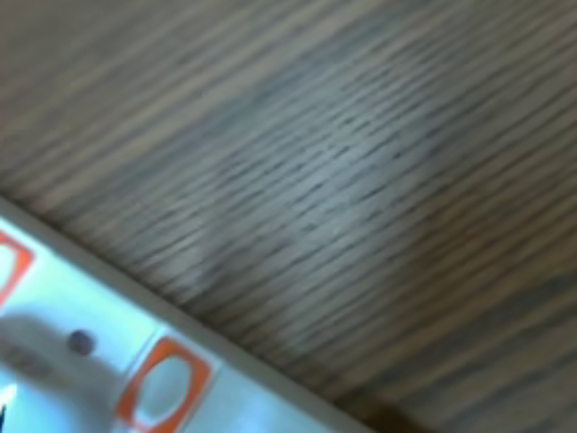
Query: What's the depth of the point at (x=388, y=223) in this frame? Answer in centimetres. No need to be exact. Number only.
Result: 19
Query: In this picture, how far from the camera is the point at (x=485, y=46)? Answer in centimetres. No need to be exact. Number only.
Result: 18
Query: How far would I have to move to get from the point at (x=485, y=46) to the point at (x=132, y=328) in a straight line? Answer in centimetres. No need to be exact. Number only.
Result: 12
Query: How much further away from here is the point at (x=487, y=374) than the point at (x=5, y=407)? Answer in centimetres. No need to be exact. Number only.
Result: 4
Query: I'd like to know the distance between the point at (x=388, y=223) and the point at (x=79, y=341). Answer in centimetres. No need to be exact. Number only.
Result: 9
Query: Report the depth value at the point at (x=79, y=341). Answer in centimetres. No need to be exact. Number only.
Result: 18
